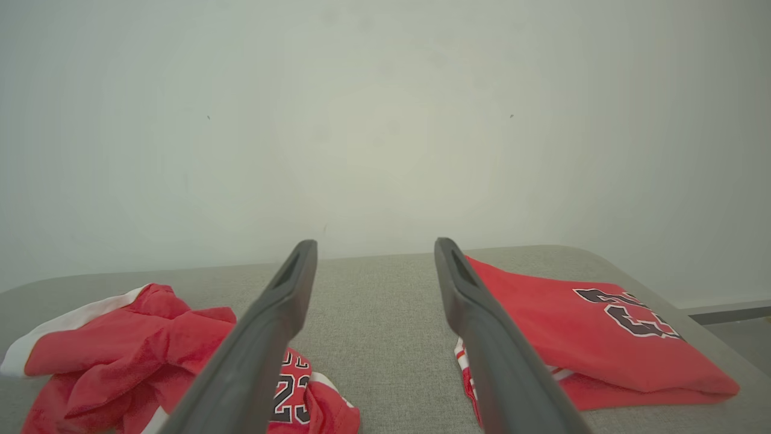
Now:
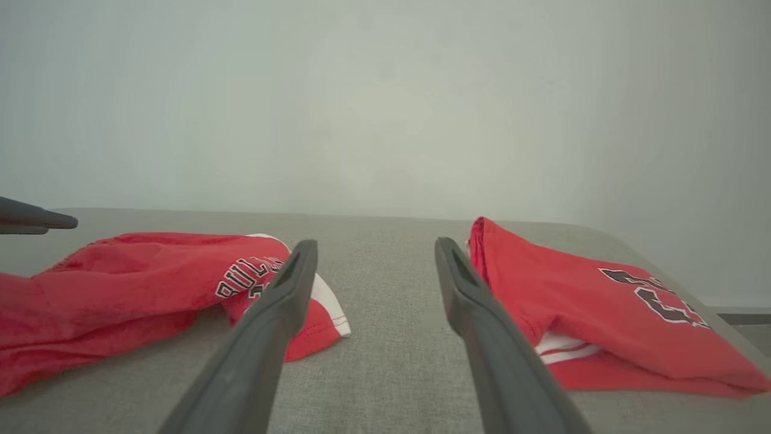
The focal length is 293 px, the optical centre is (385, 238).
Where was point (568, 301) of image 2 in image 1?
[539, 327]
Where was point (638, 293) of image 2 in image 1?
[608, 311]
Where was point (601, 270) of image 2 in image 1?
[575, 290]
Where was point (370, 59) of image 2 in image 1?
[343, 114]
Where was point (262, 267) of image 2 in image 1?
hidden
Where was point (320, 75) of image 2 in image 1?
[299, 132]
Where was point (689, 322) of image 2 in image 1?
[658, 334]
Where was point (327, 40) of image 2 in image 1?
[303, 101]
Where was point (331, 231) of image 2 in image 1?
[320, 278]
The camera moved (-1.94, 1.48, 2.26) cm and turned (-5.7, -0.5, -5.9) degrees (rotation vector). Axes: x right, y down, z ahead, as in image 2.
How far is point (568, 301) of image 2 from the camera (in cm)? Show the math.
Match in image 1: (539, 327)
Lens distortion: small
Corrected for the turn = (539, 327) rotated by (5.7, 0.5, 5.9) degrees = (530, 311)
Shift in x = 530 − 568 = -38 px
Pixels from centre = 530 − 385 = 145 px
Depth = (focal length × move right − pixels from centre × move ahead) / shift = (293 × (-1.94) − 145 × 2.26) / (-38) = (-568.42 − 327.7) / (-38) = -896.12 / (-38) = 23.6 cm
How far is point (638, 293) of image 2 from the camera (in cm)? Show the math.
Match in image 1: (608, 311)
Lens distortion: too large to triangulate
Estimated depth ≈ 26.1 cm
